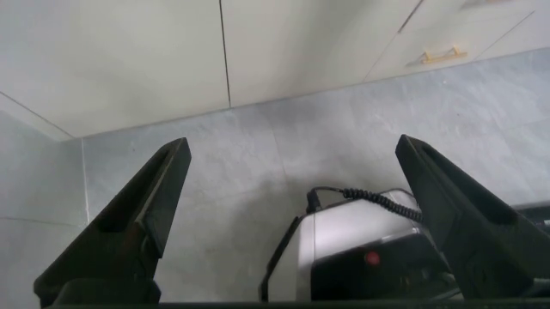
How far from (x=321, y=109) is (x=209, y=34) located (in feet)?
1.653

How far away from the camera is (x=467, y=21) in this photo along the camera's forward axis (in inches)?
25.25

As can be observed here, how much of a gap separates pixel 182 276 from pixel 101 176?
34.7 cm

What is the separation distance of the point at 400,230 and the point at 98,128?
703 millimetres

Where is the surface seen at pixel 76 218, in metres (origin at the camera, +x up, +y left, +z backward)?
(-0.149, 0.471, -0.646)

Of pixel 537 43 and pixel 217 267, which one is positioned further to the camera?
pixel 537 43

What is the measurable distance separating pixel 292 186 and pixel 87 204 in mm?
542

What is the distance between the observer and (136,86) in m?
0.509

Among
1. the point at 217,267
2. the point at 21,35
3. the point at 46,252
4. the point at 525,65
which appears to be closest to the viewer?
the point at 21,35

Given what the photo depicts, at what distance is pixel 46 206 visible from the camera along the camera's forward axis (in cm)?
55.9

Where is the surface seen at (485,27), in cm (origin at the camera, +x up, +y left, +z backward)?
(32.3, -52.8, -69.0)

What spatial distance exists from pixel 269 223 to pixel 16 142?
57.1 cm

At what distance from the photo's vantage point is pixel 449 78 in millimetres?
974

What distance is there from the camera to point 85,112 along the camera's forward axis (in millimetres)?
537

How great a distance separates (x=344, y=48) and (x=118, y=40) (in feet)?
1.419

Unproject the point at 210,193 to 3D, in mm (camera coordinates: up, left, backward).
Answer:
(-105, 178, -770)

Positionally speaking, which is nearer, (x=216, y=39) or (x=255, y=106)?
(x=216, y=39)

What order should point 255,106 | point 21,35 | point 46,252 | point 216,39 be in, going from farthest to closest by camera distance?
point 255,106 → point 46,252 → point 216,39 → point 21,35

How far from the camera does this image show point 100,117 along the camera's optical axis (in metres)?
0.567

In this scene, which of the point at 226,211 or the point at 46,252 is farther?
the point at 226,211

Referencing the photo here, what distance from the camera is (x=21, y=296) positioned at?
46.6 centimetres

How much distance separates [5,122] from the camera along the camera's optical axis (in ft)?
1.578

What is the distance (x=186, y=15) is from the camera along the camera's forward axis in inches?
15.59
